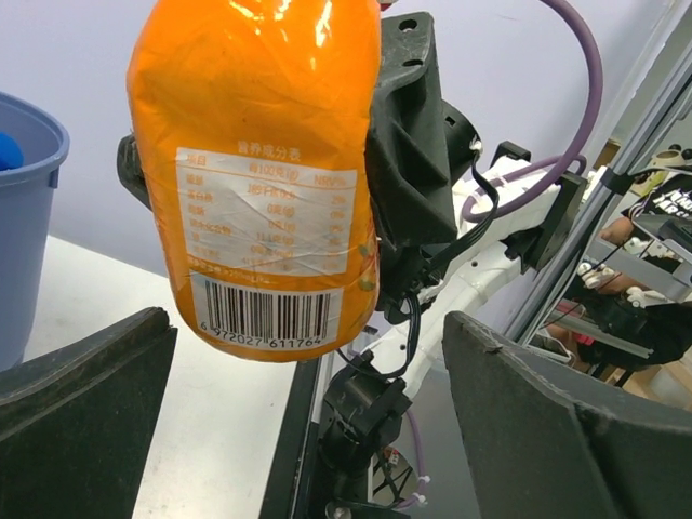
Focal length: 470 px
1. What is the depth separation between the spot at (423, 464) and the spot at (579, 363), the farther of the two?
0.853 m.
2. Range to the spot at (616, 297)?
1.381 m.
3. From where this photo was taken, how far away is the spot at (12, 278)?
0.413 m.
